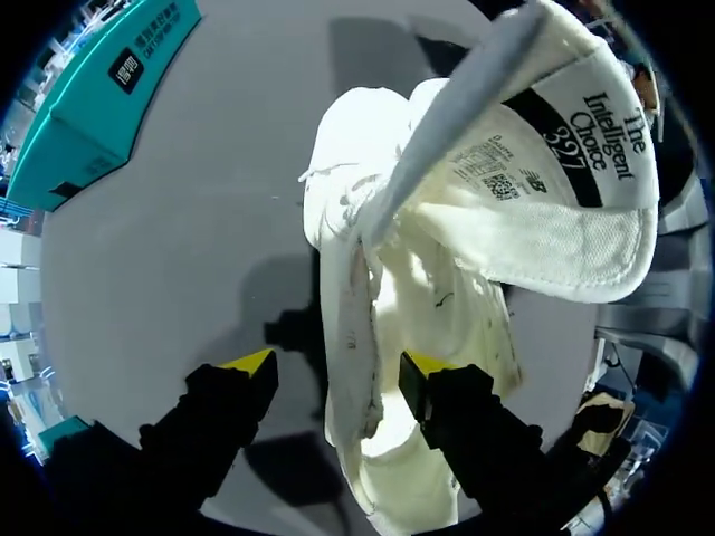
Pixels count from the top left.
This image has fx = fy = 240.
is pixel [298, 386] closer than 7.2 cm to the camera
no

From where this photo was taken, how far away is pixel [194, 150]?
17.0 cm

How much distance separates the camera from pixel [153, 219]?
16.4 cm

Say the depth of pixel [173, 394].
15.7 cm

How far do you reckon pixel [298, 386] is from pixel [173, 394]?
13.4 cm

